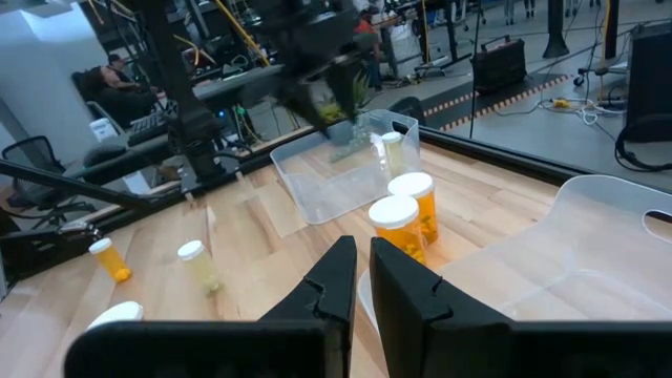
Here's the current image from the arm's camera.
The spot at (114, 218) further away than the spot at (600, 231)? (yes/no)

Yes.

So how far away from us is the table located at (247, 229) in this picture?

50.0 centimetres.

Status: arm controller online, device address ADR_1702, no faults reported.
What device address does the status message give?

ADR_1702

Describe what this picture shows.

A dark gripper looks over a wooden table holding white-capped bottles and clear plastic bins, with another robot arm and a busy workspace behind.

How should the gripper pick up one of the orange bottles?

Close the fingers gently around its sides, keeping it steady and taking care not to squash it.

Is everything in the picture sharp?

No, the dark robot arm part near the top is blurred, while much of the table is clearer.

